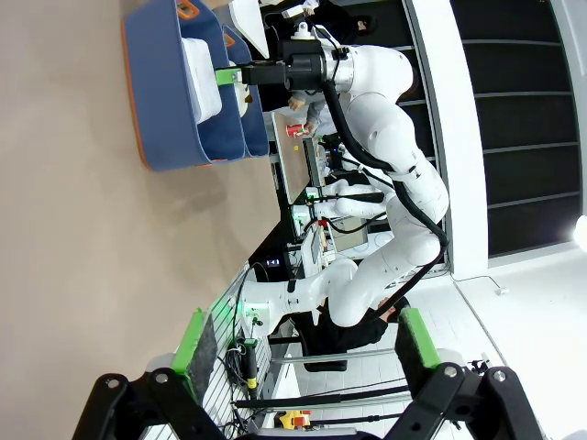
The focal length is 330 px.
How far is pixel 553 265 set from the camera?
3543 millimetres

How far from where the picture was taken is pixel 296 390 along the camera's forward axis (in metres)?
1.374

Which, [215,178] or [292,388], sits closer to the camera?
[215,178]

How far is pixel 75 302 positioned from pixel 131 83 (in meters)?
0.298

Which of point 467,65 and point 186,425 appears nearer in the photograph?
point 186,425

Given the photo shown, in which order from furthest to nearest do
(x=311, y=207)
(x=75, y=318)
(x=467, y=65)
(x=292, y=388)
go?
(x=467, y=65) → (x=311, y=207) → (x=292, y=388) → (x=75, y=318)

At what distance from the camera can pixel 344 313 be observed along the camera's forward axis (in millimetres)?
971

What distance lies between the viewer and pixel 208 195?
625 millimetres

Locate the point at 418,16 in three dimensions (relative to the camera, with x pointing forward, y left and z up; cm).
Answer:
(346.9, -160.9, 266.8)

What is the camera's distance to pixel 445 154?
12.530 feet

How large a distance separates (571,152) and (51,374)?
206.91 inches

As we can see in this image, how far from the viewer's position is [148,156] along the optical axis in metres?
0.419

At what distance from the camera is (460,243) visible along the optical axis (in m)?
3.996

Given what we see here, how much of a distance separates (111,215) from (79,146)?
3.55 inches

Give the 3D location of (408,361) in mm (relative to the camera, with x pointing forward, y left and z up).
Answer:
(119, -46, -54)

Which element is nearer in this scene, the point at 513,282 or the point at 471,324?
the point at 471,324

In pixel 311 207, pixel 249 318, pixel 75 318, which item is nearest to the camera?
pixel 75 318

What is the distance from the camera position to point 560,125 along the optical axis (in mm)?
3303

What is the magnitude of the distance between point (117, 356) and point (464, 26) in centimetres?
470.1

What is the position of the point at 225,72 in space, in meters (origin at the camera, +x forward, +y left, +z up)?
(0.474, 0.106, 0.237)

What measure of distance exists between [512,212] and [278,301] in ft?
13.391

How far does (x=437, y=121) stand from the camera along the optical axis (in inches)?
149.64

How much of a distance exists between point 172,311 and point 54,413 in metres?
0.247
